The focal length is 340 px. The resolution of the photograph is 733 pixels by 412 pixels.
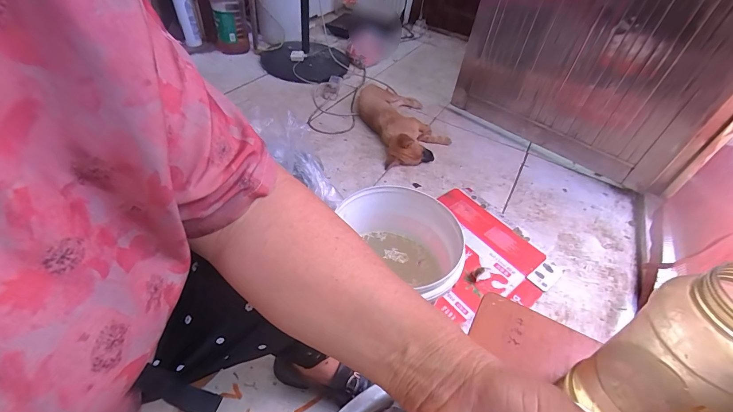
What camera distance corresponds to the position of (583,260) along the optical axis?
3.289 ft

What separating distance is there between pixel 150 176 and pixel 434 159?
3.785ft

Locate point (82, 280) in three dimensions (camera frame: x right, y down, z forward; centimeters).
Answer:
(-14.8, 3.9, 17.6)

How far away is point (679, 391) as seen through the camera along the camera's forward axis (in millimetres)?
395

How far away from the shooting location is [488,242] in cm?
101.1

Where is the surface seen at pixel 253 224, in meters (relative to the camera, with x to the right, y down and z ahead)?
(-0.084, 0.014, 0.253)

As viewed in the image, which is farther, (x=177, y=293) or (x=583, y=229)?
(x=583, y=229)

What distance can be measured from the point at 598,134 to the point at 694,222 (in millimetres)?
418

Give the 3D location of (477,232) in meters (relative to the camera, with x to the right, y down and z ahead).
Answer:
(0.335, 0.081, 1.029)

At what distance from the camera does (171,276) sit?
0.240 m

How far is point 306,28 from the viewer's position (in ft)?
5.761

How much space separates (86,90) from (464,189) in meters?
1.107

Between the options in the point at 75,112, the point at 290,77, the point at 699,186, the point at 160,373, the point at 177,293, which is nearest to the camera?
the point at 75,112

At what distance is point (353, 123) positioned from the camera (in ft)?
4.687

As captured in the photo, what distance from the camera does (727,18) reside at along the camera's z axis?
887mm

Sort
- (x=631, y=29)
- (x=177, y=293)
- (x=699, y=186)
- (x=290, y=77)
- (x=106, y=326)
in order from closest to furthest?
(x=106, y=326), (x=177, y=293), (x=631, y=29), (x=699, y=186), (x=290, y=77)

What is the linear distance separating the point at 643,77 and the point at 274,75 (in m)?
1.499

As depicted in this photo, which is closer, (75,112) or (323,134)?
(75,112)

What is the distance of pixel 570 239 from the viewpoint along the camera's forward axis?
1.065 metres

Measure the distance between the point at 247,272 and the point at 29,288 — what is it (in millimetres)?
117

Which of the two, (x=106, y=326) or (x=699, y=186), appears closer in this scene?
(x=106, y=326)

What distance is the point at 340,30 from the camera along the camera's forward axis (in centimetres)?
219.3

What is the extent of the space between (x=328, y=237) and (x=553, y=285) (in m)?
0.876
